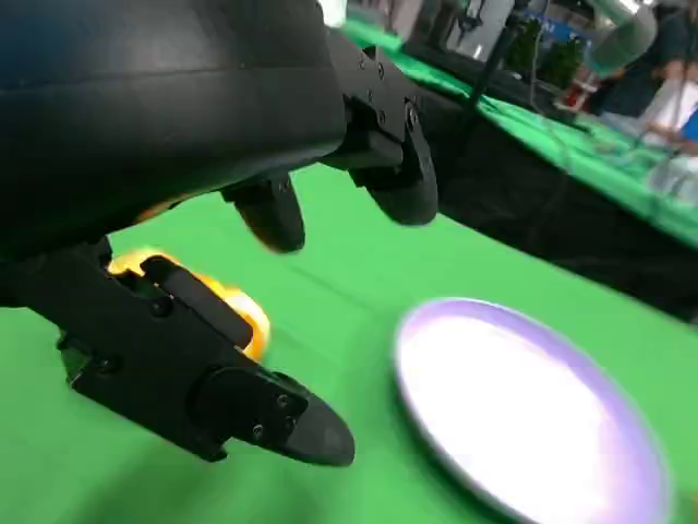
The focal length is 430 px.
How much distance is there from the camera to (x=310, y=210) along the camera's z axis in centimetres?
46.4

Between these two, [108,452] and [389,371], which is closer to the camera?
[108,452]

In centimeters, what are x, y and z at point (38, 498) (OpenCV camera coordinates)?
(-12.9, 9.6, 17.4)

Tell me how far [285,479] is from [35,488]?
0.106 metres

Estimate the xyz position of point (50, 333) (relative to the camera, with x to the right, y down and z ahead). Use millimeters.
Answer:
(-169, 39, 236)

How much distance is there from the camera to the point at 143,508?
0.183 m

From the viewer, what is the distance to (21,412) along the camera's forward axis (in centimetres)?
19.8

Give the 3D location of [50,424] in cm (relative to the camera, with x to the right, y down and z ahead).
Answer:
(-14.2, 7.5, 19.8)

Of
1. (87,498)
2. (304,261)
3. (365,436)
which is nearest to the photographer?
(87,498)

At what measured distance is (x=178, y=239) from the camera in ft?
1.128

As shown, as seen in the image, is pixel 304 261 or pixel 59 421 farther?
pixel 304 261

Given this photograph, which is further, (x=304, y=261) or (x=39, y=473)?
(x=304, y=261)

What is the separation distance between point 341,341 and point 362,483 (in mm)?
106

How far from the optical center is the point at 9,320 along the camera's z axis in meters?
0.234

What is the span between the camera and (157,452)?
204 millimetres

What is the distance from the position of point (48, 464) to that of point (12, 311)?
0.331ft

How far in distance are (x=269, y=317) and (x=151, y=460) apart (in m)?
0.126

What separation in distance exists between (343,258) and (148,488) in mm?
257

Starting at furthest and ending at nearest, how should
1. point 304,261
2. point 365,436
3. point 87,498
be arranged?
point 304,261
point 365,436
point 87,498

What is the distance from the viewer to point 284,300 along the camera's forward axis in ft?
1.080

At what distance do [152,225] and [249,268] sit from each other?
0.286 ft

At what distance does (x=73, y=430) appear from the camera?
0.653 ft

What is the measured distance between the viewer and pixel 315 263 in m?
0.386
